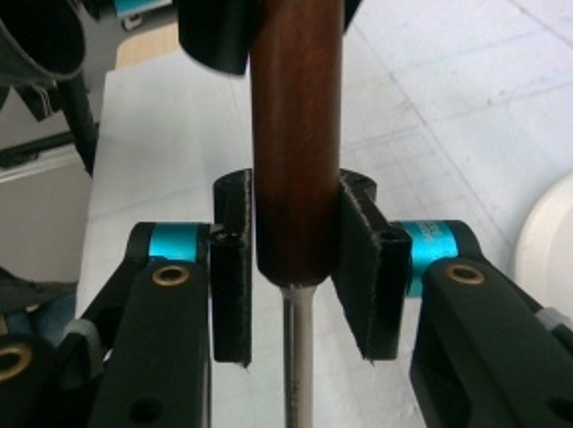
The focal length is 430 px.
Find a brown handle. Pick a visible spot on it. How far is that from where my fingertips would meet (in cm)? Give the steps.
Where the fingertips would meet: at (280, 214), depth ≈ 11.2 cm
Brown handle: at (296, 50), depth ≈ 7.1 cm
Ahead = object depth - fingertip depth = 7.1 - 11.2 = -4.1 cm
Right of the fingertips ≈ -0.1 cm
Down from the fingertips ≈ -2.9 cm
Straight-line distance = √(ahead² + right² + down²) = √((-4.1)² + (-0.1)² + (-2.9)²) = 5.0 cm
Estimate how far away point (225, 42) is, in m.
0.079
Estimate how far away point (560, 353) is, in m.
0.050
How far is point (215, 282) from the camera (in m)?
0.076
